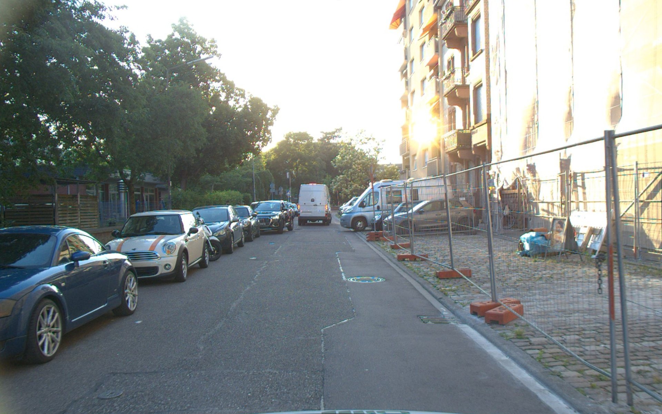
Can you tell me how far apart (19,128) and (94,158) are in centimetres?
908

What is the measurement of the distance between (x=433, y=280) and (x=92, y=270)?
6.36 m

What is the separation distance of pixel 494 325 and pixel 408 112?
47111 mm

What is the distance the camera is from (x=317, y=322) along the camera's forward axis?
24.3 feet

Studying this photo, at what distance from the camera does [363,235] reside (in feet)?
83.8

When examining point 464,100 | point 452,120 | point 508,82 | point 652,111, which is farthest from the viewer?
point 452,120

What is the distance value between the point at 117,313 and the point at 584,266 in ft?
29.9

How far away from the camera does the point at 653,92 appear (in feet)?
47.5

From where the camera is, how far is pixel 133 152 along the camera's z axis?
23.0m

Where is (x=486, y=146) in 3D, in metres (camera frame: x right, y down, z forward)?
(7.33, -2.66, 27.17)

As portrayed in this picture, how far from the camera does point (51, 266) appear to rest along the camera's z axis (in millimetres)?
6131

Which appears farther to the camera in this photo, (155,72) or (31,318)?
(155,72)

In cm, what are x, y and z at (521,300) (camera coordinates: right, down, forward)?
(254, 127, 766)

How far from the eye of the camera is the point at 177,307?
8.68 metres

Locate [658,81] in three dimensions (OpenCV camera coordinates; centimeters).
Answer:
(825, -299, 1427)

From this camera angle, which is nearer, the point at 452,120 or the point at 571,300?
the point at 571,300

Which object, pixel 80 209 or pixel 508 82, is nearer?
pixel 508 82

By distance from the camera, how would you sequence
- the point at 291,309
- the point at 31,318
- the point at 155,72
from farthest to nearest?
the point at 155,72, the point at 291,309, the point at 31,318

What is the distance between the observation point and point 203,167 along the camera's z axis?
37.8 metres

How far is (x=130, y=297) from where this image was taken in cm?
804

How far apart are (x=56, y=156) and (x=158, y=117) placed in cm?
435

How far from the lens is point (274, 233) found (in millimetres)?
29070

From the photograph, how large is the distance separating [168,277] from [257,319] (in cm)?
425
